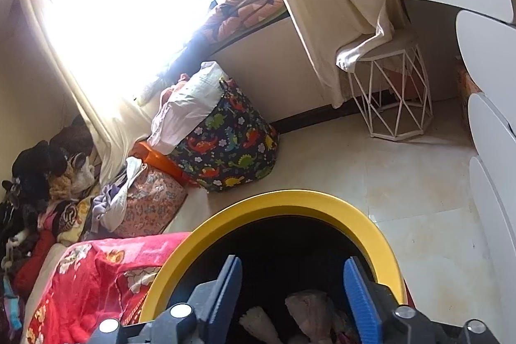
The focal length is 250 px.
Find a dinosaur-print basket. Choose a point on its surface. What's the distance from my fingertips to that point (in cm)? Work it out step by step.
Where the fingertips would meet: pixel (295, 268), depth ≈ 12.9 cm
Dinosaur-print basket: pixel (231, 149), depth ≈ 115.9 cm
Forward = object depth − fingertip depth = 115.9 − 12.9 = 103.0 cm
Right of the fingertips ≈ -29.2 cm
Down from the fingertips ≈ -27.2 cm
Total distance = √(forward² + right² + down²) = √(103.0² + (-29.2)² + (-27.2)²) = 110.5 cm
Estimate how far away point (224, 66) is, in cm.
123.6
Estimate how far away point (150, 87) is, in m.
1.42
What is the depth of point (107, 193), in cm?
124.9
